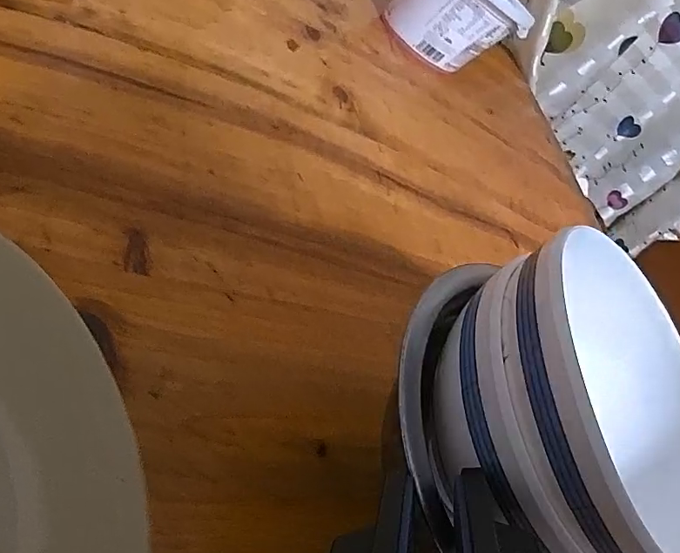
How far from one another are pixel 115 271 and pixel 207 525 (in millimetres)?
89

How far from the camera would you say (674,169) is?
87.5 cm

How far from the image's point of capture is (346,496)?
0.18 m

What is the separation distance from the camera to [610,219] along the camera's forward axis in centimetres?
100.0

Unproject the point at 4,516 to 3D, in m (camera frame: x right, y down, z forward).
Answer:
(-0.077, 0.048, 0.092)

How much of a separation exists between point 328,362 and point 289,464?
47 mm

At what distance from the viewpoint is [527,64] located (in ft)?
2.11

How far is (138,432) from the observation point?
149 mm

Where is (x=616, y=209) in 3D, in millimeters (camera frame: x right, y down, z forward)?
(555, -152, 985)

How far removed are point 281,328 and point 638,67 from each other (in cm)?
88.0

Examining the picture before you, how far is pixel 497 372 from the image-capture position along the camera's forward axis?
0.11m

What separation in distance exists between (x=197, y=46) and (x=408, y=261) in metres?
0.17

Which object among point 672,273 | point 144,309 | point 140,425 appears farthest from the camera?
point 672,273

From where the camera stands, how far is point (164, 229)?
7.67 inches

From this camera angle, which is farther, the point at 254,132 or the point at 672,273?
the point at 672,273

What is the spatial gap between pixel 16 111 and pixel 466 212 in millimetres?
265

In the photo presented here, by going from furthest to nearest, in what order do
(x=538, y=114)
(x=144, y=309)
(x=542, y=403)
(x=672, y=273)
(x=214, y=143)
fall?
(x=672, y=273)
(x=538, y=114)
(x=214, y=143)
(x=144, y=309)
(x=542, y=403)

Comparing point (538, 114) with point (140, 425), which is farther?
point (538, 114)

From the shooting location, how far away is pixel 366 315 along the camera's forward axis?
0.765 ft

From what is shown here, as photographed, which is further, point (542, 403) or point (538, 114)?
point (538, 114)

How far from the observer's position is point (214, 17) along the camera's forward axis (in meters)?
0.29

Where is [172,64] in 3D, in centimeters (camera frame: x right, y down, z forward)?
(-8.6, -10.7, 24.6)

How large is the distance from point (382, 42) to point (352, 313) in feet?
0.92
